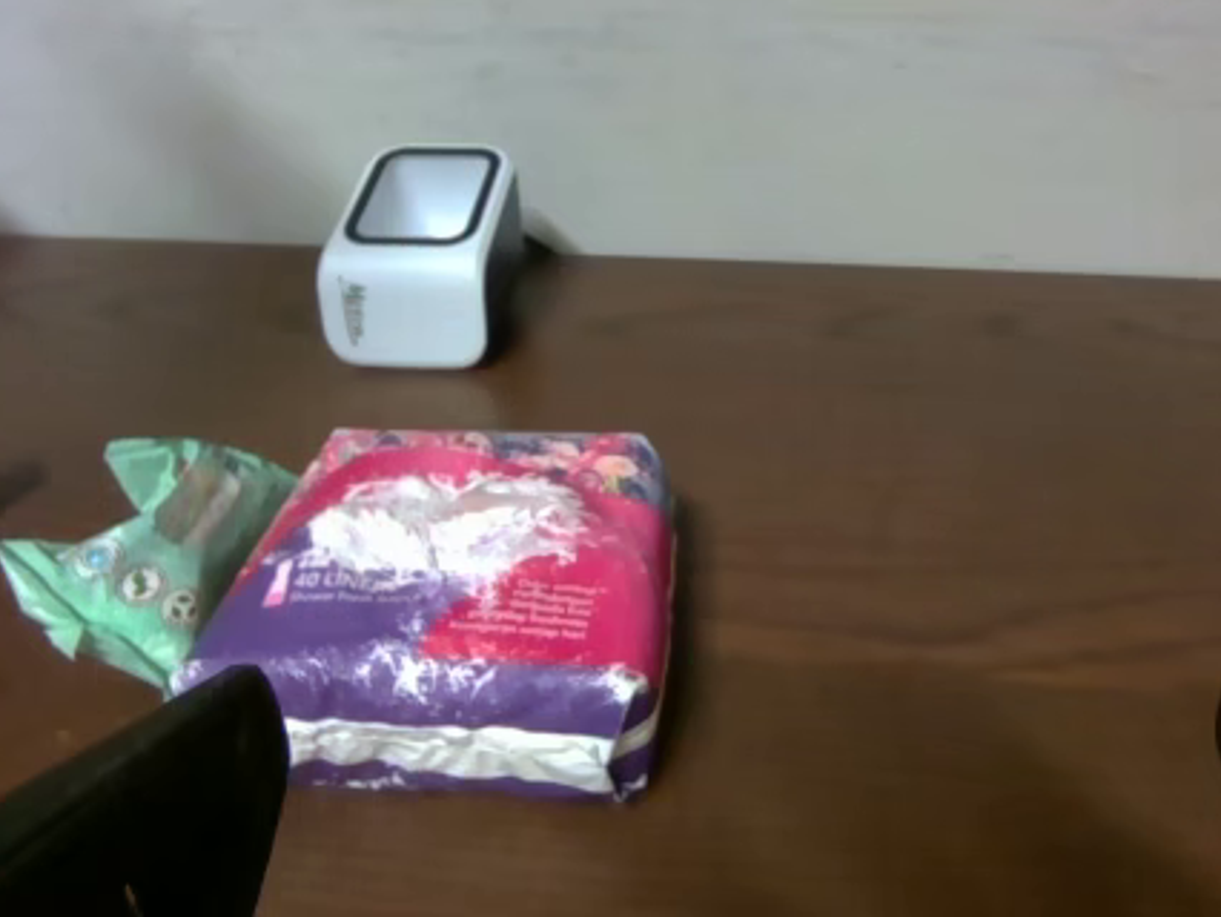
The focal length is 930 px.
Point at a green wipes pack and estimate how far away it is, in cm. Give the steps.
Position in the image: (118, 591)
Edge pixels: (55, 643), (183, 440)
Size in the image = √((183 − 55)² + (643 − 440)²) = 240 px
Actual size ≈ 7.9 cm
Depth = focal length × actual size ÷ size in the image = 930 × 7.9 ÷ 240 = 30.6 cm
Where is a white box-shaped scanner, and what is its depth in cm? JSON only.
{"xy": [425, 247], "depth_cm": 47.0}
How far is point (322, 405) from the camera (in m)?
0.465
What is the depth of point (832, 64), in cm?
54.5
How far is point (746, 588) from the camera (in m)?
0.351
